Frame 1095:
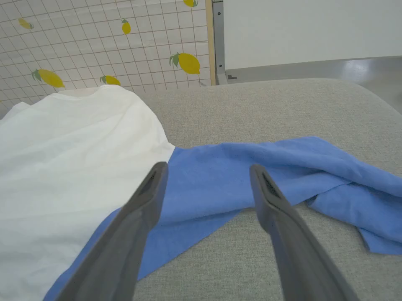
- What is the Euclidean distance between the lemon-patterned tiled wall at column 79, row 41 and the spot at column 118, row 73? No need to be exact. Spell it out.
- Seventeen centimetres
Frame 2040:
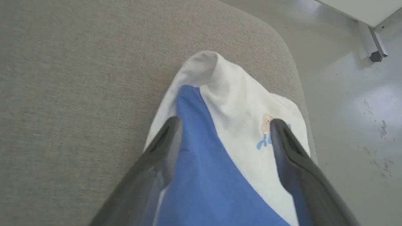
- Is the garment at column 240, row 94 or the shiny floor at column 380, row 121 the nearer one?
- The garment
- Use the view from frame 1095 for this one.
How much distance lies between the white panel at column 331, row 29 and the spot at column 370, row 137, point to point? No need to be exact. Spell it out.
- Ninety centimetres
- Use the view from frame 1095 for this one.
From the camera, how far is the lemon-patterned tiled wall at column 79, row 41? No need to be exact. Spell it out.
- Seventy-six centimetres
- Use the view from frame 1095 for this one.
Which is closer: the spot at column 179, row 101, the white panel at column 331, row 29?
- The spot at column 179, row 101
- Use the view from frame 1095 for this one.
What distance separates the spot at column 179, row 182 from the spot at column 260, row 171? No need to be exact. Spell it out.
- Thirteen centimetres
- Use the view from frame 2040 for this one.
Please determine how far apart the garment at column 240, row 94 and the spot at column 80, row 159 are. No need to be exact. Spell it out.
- Thirteen centimetres
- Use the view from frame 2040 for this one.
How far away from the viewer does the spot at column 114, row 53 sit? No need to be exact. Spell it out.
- Twenty-one centimetres
